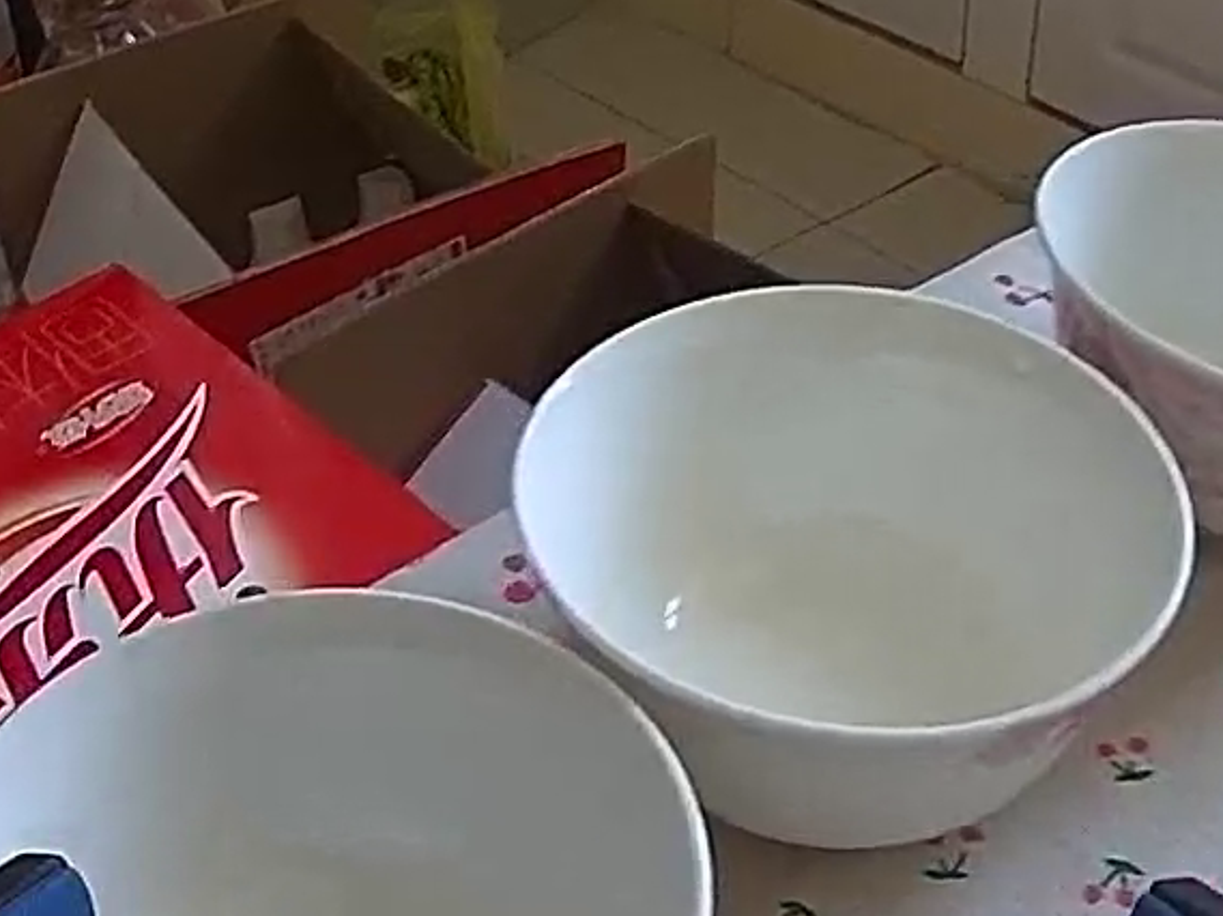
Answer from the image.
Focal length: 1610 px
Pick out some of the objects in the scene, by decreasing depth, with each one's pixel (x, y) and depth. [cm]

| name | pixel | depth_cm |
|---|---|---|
| brown cardboard box | [514, 312] | 80.9 |
| white bowl | [869, 562] | 30.8 |

